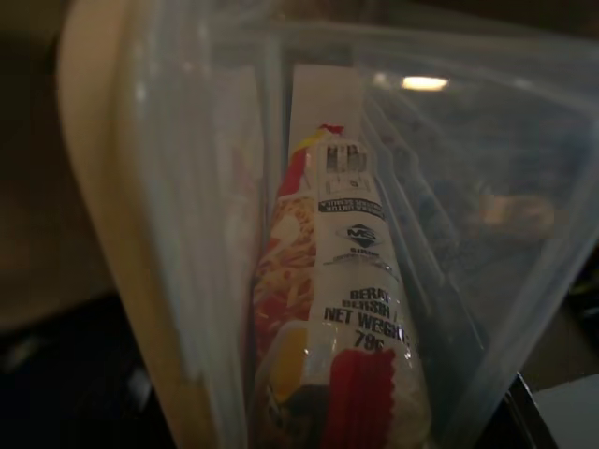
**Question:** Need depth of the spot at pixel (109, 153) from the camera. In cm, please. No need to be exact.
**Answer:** The range from the camera to the spot at pixel (109, 153) is 13cm.

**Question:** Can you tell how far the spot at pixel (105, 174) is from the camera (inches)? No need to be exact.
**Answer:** The camera sees the spot at pixel (105, 174) at a depth of 5in.

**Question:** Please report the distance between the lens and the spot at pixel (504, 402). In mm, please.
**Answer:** The spot at pixel (504, 402) appears at a camera distance of 67mm.

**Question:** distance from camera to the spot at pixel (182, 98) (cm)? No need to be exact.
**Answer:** The spot at pixel (182, 98) sits 16cm from the camera.

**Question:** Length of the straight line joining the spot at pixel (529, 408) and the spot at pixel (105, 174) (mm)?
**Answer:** The spot at pixel (529, 408) and the spot at pixel (105, 174) are 132mm apart.

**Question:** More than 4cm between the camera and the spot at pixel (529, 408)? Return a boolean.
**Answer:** True

